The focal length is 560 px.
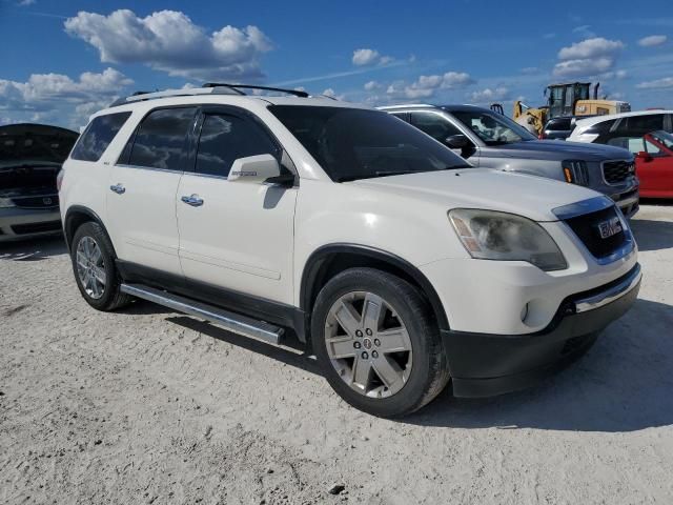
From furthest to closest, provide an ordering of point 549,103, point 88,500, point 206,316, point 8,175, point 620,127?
point 549,103 → point 620,127 → point 8,175 → point 206,316 → point 88,500

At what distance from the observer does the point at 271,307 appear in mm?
3496

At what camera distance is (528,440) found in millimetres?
2855

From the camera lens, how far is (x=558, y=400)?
3.21 meters

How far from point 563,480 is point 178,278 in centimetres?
283

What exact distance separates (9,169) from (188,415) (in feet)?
22.1

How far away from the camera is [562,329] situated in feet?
8.95

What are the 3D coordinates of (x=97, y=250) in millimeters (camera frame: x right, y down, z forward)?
(-2092, -14, 4930)

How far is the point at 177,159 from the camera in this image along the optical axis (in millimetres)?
4105

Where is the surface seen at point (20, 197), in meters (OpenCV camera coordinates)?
(-4.51, -0.79, 8.05)

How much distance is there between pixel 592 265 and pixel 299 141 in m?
1.81

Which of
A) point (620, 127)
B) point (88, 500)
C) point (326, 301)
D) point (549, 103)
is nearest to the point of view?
point (88, 500)

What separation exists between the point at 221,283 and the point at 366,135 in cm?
143

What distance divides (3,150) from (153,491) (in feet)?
24.9

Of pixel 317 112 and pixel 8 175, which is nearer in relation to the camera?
pixel 317 112

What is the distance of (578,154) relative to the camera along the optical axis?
6.88 meters

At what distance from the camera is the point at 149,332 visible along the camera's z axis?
180 inches

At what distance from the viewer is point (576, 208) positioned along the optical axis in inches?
117

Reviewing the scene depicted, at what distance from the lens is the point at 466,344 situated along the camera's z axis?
2.70 meters

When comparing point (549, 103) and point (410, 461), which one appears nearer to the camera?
point (410, 461)

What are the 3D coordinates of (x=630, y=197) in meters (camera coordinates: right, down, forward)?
(3.73, -0.70, 7.15)

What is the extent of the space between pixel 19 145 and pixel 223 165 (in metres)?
6.30
